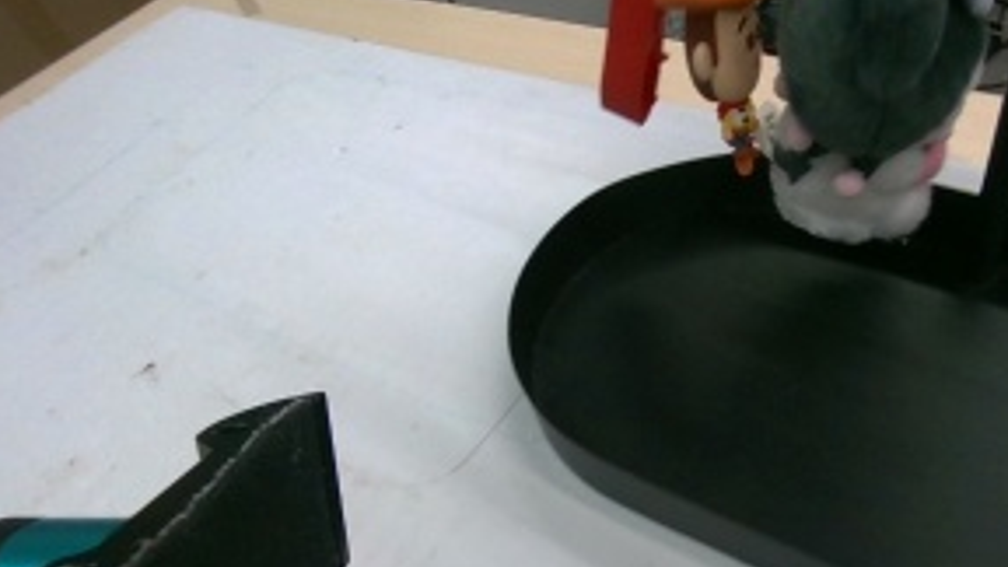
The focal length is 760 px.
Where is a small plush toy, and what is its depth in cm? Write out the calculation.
Position in the image: (880, 29)
Edge pixels: (781, 95), (956, 111)
Apparent size = sqrt((956 - 781)^2 + (111 - 95)^2) = 176 px
True size ≈ 5.3 cm
Depth = focal length * true size / apparent size = 760 * 5.3 / 176 = 22.9 cm
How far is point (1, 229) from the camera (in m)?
0.42
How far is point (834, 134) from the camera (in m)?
0.24
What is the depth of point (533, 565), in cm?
24.8
